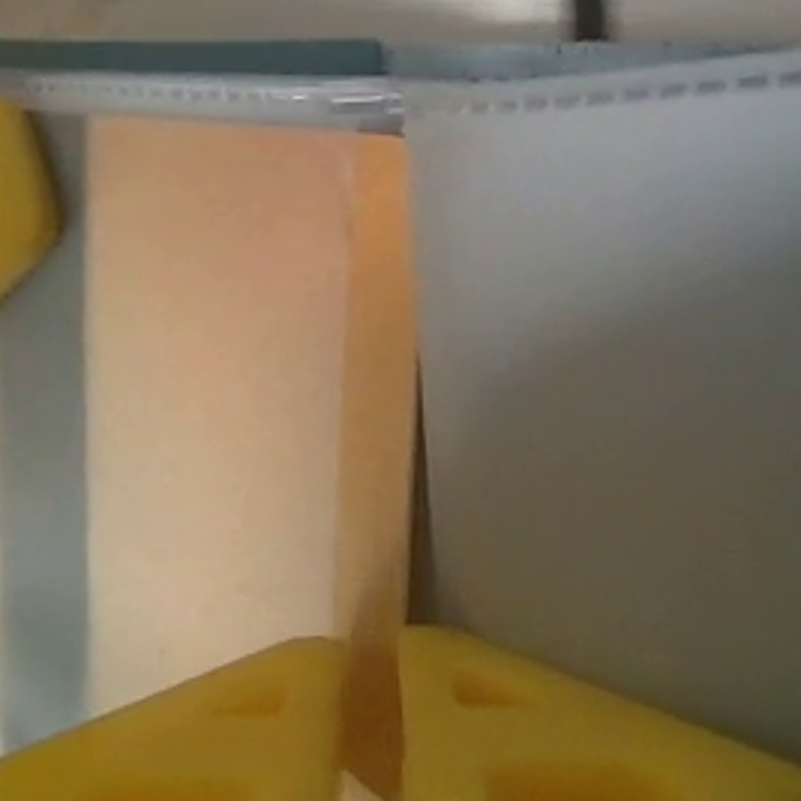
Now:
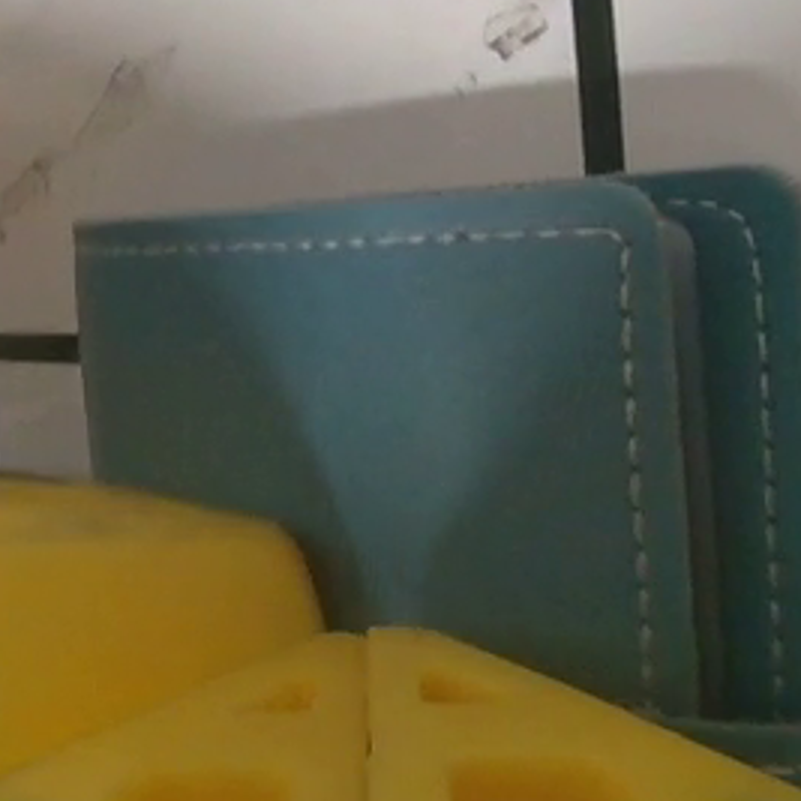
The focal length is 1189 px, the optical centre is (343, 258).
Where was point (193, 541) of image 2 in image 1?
moved
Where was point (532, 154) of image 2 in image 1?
out of view
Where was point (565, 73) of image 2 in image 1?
out of view
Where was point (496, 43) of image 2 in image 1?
out of view
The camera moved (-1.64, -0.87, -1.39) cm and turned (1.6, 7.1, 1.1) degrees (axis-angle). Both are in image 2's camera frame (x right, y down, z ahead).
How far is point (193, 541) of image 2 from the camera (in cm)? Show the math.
In image 1: it moved, so can't triangulate
Depth: about 9.6 cm
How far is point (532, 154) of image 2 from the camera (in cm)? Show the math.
In image 1: out of view, so can't triangulate
Depth: about 10.8 cm
